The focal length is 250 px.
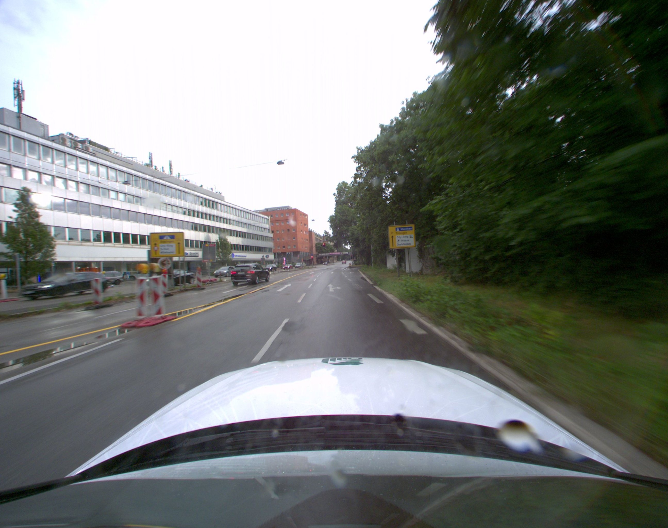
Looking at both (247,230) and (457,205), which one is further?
(247,230)

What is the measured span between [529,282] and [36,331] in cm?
1421

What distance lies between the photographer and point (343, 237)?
255 feet

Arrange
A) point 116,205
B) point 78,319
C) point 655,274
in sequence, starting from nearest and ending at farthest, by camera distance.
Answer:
point 655,274
point 78,319
point 116,205

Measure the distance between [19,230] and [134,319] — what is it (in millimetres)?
32619

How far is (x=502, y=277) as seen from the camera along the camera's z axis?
31.6 ft

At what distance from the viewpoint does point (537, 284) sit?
7.94 metres

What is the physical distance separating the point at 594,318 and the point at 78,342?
10.6 m

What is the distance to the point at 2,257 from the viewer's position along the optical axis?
25445 mm

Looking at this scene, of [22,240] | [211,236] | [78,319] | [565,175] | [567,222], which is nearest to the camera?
[567,222]

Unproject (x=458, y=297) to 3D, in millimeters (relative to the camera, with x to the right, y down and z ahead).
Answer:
(2679, 782, 5583)

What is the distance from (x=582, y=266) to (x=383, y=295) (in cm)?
705

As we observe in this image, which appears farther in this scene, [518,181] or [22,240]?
[22,240]

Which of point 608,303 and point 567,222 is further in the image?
point 608,303

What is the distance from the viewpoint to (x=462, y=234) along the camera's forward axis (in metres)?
8.41

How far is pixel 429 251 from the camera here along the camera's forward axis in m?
18.4

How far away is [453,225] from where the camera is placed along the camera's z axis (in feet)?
38.9

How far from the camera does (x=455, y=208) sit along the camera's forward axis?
7859 mm

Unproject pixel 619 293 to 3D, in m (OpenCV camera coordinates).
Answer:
(5.71, 0.62, 5.08)

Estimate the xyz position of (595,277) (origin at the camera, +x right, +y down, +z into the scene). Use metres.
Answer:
(5.58, 0.31, 5.42)

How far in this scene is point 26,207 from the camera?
24880 millimetres

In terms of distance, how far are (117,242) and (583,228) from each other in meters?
53.2

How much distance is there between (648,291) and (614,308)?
2.76 ft
